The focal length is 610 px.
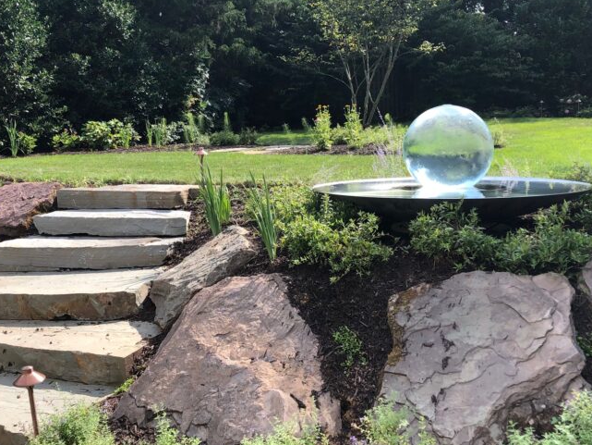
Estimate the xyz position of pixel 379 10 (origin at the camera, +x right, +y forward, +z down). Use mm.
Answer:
(1895, 13909, -4853)

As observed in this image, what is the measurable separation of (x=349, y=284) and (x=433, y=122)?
109cm

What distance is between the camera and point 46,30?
1203 centimetres

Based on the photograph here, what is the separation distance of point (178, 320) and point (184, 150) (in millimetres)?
6683

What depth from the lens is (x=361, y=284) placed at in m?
3.49

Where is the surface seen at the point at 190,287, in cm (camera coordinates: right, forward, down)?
(-66, 377, 40)

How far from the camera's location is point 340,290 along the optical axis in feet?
11.5

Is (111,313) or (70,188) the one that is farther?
(70,188)

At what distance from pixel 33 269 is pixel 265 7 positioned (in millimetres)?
13716

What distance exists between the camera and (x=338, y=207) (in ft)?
12.8

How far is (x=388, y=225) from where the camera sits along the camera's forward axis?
389 centimetres

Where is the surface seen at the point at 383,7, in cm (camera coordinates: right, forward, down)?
(199, 1384, -489)

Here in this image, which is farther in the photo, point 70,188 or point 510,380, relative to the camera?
point 70,188

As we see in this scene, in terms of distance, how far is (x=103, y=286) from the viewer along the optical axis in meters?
4.03

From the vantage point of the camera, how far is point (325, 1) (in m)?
14.7

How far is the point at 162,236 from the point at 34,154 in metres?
7.14

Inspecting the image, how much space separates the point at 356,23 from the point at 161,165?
816cm

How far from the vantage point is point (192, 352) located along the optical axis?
3241mm

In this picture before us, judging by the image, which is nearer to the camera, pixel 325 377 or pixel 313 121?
pixel 325 377

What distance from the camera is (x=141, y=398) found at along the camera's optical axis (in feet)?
10.2

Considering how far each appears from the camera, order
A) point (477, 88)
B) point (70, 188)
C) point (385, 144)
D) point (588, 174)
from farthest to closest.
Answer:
1. point (477, 88)
2. point (385, 144)
3. point (70, 188)
4. point (588, 174)

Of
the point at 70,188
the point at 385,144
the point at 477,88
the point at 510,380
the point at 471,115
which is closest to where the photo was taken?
the point at 510,380

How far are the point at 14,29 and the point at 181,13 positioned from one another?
5614mm
